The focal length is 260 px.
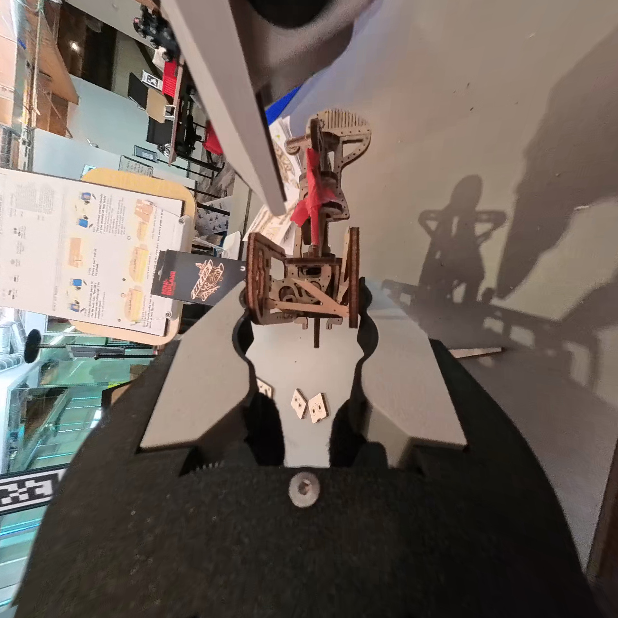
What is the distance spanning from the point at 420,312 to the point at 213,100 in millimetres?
175

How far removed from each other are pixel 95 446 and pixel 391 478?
0.07 meters

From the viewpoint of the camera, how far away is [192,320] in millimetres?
1764

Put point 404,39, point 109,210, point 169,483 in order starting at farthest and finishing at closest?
point 109,210, point 404,39, point 169,483

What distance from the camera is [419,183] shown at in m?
0.21

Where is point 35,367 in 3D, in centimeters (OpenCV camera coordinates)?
(-486.2, 103.3, 461.0)

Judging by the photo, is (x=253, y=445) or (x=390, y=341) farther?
(x=253, y=445)

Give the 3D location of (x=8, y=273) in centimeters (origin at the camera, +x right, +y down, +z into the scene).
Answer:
(-63.2, -7.6, 54.6)

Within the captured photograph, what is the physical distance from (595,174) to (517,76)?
0.08 metres

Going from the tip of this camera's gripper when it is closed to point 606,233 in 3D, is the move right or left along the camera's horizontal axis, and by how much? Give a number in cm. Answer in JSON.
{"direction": "right", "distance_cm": 13.6}

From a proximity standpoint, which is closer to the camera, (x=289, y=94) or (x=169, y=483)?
(x=169, y=483)

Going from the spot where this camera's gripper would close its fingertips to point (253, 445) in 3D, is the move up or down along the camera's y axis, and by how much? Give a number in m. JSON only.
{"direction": "down", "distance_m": 0.176}

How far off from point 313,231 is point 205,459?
0.380 feet

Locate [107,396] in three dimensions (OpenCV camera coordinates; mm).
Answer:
(-1596, 689, 2053)

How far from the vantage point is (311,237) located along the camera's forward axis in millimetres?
145

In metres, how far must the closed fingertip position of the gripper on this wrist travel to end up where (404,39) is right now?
0.26

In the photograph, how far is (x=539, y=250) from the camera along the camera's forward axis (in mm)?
139

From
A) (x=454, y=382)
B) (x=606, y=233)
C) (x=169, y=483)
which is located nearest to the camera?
(x=169, y=483)

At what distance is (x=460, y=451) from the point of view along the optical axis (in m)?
0.06

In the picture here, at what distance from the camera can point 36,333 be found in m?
3.21

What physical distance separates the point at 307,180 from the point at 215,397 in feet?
0.43

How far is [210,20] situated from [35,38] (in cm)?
754.3

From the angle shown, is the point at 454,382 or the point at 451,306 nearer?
the point at 454,382

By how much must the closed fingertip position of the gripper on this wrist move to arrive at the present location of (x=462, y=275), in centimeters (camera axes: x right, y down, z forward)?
(10.2, -0.8, 1.9)

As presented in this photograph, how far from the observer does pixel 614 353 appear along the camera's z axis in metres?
0.11

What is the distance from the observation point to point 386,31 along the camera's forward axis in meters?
0.26

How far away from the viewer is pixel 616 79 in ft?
0.40
